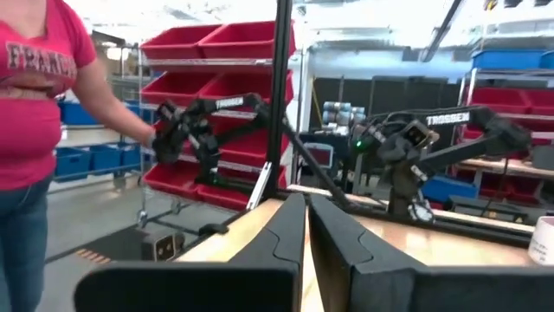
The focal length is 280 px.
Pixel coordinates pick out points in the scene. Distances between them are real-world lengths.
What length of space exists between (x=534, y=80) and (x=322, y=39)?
109.86 inches

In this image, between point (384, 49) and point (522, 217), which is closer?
point (522, 217)

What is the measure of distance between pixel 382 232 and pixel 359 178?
244.6 cm

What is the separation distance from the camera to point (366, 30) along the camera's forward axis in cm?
428.5

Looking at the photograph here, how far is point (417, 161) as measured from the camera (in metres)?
0.621

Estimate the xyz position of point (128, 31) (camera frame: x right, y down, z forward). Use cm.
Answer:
(-194.8, -164.4, 361.6)

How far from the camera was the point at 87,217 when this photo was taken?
2742mm

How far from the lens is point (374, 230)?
0.659m

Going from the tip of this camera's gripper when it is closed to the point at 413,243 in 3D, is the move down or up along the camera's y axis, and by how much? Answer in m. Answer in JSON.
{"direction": "down", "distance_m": 0.168}

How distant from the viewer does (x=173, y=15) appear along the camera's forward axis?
11.987ft

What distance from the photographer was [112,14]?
341.9 centimetres

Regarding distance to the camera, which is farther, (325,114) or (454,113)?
(325,114)

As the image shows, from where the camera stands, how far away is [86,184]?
357.0 cm

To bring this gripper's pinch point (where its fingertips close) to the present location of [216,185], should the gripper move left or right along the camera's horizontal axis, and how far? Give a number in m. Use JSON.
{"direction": "left", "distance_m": 0.215}

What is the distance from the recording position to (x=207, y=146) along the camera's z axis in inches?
34.72

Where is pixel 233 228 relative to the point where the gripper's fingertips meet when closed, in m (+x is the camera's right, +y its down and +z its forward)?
(-0.110, 0.137, 0.513)

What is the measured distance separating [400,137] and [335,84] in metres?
3.679

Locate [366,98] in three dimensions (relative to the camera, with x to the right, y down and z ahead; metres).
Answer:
(1.273, -0.858, 4.031)

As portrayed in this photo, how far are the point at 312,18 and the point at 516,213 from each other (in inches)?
142.11

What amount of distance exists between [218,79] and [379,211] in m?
1.643

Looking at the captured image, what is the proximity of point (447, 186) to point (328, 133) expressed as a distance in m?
1.294

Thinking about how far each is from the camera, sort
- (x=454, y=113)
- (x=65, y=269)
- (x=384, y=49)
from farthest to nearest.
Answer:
(x=384, y=49) → (x=65, y=269) → (x=454, y=113)

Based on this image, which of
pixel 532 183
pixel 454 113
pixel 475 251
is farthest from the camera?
pixel 532 183

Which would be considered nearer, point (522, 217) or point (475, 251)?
point (475, 251)

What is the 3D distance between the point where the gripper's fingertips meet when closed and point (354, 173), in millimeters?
3040

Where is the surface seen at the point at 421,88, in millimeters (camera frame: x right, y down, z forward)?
(1991, -963, 3882)

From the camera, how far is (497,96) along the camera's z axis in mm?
3237
